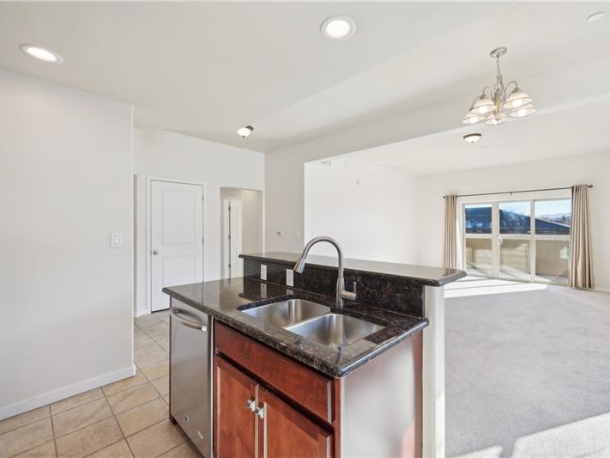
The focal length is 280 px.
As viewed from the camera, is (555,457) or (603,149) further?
(603,149)

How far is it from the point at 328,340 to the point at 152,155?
3.70m

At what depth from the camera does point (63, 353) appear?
85.6 inches

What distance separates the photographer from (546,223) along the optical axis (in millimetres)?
5916

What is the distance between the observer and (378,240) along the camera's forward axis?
6.37 meters

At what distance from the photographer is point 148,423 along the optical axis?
6.10ft

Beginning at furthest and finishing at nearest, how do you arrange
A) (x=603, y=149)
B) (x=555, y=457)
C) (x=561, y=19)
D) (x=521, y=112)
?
(x=603, y=149) > (x=521, y=112) > (x=561, y=19) > (x=555, y=457)

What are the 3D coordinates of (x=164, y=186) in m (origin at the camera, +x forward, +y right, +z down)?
(4.07, -1.97, -0.60)

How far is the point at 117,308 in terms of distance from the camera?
2.41 m

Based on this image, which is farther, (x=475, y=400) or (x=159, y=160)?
(x=159, y=160)

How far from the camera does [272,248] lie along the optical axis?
536 centimetres

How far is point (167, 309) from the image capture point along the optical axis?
4.24 m

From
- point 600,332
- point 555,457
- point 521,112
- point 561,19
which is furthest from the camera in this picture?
point 600,332

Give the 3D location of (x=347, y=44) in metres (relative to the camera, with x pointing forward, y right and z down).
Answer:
(1.61, 0.24, -1.05)

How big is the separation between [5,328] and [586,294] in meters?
7.73

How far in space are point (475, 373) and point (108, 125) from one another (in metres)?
3.69

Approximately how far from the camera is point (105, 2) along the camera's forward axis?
135cm

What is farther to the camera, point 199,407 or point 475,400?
point 475,400

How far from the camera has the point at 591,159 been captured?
208 inches

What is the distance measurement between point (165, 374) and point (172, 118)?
2.41m

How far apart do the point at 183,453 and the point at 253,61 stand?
2354 mm

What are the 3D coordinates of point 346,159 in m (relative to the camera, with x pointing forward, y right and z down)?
(5.55, 0.82, -1.36)

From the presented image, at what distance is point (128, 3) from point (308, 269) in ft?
5.30
